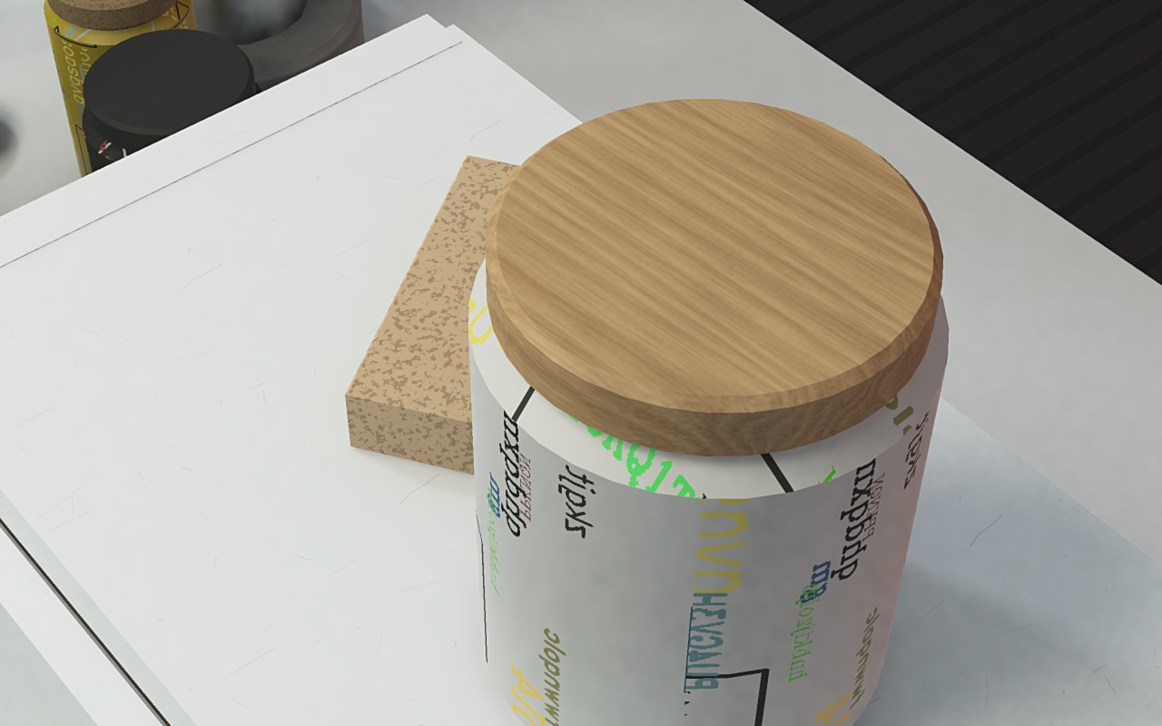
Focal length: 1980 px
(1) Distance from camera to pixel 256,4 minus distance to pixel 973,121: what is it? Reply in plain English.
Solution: Close to -136.1 cm.
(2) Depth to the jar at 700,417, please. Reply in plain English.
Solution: About 33.1 cm.
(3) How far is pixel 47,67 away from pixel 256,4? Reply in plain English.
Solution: I get 14.0 cm.
